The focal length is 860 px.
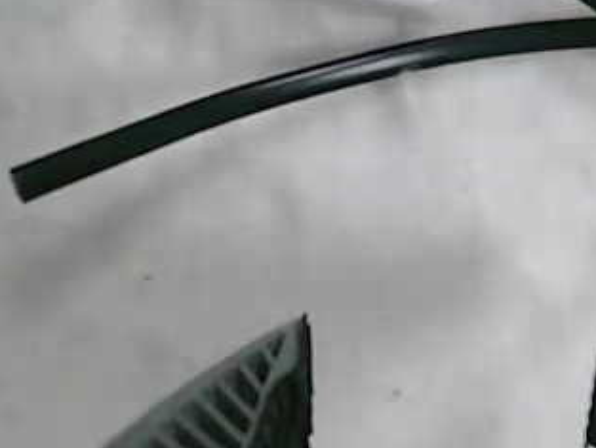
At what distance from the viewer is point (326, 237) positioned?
0.508 feet

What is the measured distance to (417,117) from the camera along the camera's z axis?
0.150 meters

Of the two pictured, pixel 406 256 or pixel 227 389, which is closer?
pixel 227 389

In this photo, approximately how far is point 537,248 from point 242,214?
53 mm

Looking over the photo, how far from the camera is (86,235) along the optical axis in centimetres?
16.6

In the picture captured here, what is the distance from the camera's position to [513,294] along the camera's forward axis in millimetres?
147

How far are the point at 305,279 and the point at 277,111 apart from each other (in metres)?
0.031

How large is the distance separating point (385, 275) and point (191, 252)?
0.119ft

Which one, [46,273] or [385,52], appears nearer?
[385,52]

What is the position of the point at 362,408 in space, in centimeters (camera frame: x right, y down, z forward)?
(1.2, 3.3, 15.5)

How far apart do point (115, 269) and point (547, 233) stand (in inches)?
3.14

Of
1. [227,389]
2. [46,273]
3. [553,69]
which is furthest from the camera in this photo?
[46,273]

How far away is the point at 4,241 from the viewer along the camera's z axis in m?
0.170

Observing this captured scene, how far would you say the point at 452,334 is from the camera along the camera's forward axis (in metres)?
0.150

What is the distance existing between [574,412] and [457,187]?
0.043 meters

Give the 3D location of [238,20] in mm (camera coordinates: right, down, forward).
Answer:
(-11, -37, 157)

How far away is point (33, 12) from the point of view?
16.6cm

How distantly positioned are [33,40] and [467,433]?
10.8 centimetres

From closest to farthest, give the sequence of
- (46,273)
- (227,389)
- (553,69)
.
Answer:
(227,389) < (553,69) < (46,273)

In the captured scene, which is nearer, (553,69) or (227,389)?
(227,389)

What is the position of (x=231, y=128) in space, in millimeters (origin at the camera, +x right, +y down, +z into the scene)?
(-12, -17, 158)

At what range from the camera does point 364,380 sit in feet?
0.506

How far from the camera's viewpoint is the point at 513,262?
14.7 centimetres
